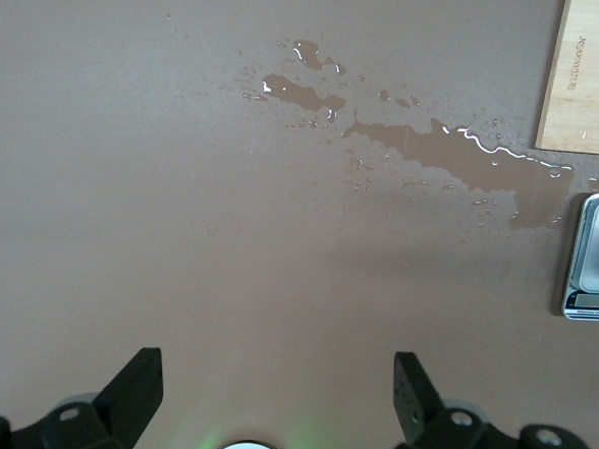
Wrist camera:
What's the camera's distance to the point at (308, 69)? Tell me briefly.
The estimated depth of the point at (308, 69) from the camera is 0.560 m.
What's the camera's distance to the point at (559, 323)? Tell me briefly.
The estimated depth of the point at (559, 323) from the camera is 0.645 m.
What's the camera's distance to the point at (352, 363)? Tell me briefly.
The estimated depth of the point at (352, 363) from the camera is 0.664 m.
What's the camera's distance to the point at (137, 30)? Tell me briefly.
The estimated depth of the point at (137, 30) from the camera is 0.550 m.
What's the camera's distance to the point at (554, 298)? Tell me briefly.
The estimated depth of the point at (554, 298) from the camera is 0.635 m.
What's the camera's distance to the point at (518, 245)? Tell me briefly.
The estimated depth of the point at (518, 245) from the camera is 0.616 m.
